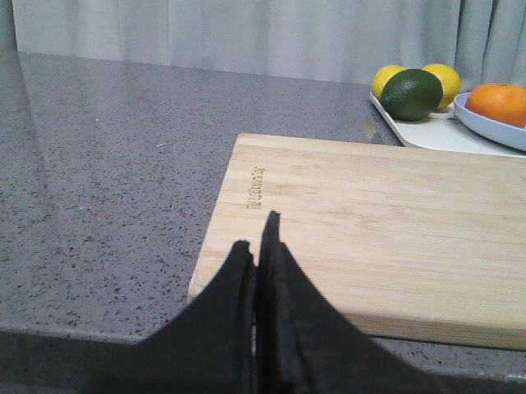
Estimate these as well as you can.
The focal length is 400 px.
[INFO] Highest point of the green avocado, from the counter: 0.06 m
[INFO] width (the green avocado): 0.07 m
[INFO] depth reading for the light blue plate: 0.44 m
